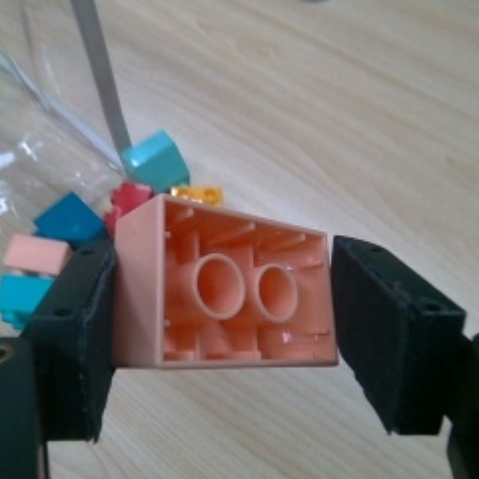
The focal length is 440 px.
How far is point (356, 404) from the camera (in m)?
0.23
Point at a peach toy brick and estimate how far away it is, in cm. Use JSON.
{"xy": [224, 304], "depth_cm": 9.2}
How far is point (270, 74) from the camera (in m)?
0.33
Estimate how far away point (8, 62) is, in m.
0.34
